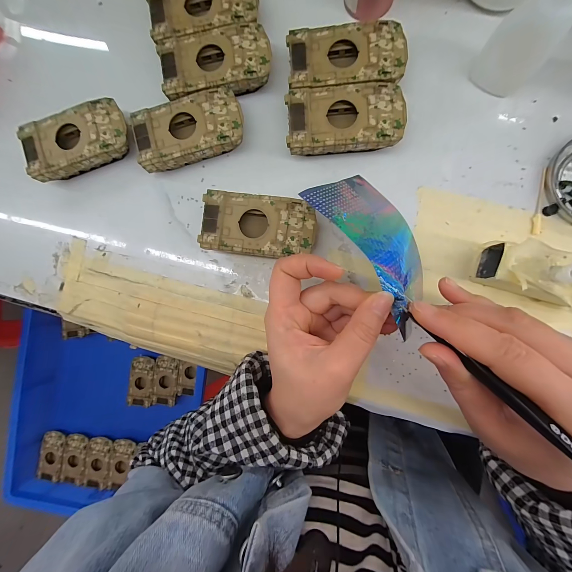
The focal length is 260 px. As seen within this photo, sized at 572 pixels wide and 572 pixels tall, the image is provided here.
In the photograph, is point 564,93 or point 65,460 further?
point 65,460

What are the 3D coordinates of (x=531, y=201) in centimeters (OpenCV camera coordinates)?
(21.1, -7.2, 22.7)

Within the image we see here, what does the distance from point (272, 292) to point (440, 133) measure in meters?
0.211

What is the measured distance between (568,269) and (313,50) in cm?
25.4

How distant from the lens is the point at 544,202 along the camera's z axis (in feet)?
0.737

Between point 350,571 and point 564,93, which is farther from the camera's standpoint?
point 564,93

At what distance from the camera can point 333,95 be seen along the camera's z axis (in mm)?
220

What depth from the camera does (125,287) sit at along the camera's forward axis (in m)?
0.252

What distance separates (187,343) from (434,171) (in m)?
0.273

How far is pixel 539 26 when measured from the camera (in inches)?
7.18

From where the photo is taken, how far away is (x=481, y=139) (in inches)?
9.08

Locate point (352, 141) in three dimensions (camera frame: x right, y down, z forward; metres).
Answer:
(0.055, -0.119, 0.218)

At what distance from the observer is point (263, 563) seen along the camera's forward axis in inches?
5.60

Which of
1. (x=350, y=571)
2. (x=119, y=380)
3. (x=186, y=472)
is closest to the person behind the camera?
(x=350, y=571)

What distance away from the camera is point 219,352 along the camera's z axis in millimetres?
242

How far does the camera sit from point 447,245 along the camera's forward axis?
23.2cm

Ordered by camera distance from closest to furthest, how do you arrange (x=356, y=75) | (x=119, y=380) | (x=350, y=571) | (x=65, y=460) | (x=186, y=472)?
(x=350, y=571)
(x=356, y=75)
(x=186, y=472)
(x=65, y=460)
(x=119, y=380)

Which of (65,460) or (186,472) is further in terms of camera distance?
(65,460)

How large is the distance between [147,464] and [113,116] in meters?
0.338

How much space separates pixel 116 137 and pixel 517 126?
35.6cm

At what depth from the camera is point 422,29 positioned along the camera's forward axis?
0.241 metres

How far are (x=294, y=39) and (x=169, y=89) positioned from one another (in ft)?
0.375

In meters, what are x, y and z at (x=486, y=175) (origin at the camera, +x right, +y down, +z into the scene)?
(0.175, -0.096, 0.230)
